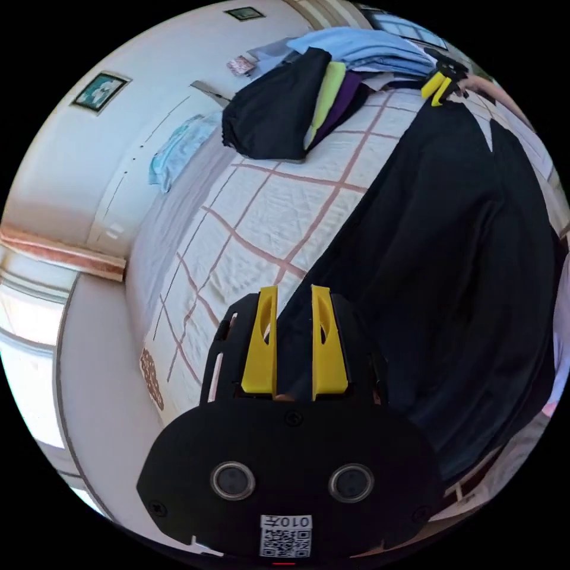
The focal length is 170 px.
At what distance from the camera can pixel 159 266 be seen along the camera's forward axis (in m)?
0.689

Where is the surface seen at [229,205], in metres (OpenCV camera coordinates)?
(-0.180, -0.267, 0.466)

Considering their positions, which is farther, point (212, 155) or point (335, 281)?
point (212, 155)

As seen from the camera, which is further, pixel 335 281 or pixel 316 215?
pixel 316 215

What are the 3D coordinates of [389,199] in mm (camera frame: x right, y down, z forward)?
(172, -151, 224)

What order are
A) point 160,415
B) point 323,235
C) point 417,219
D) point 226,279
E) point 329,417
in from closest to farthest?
point 329,417, point 417,219, point 323,235, point 226,279, point 160,415

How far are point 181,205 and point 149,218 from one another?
2.669 feet

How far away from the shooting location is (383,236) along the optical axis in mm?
220

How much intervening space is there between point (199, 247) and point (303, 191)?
0.380 metres

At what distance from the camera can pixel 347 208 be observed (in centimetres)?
28.0

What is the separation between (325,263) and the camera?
256mm

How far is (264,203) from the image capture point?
38.9 centimetres

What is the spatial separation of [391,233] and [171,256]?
2.581ft

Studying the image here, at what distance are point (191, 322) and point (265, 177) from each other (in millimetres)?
480

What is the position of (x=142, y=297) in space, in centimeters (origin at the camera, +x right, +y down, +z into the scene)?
(-87.9, 4.2, 78.5)

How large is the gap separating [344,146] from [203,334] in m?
0.610

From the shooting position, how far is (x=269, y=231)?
0.359 m

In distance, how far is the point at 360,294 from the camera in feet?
0.743

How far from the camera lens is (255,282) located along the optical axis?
0.350m

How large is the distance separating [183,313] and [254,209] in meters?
0.389

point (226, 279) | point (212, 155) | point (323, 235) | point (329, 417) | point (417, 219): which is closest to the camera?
point (329, 417)

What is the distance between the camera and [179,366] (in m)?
0.454

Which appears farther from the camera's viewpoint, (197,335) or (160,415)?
(160,415)
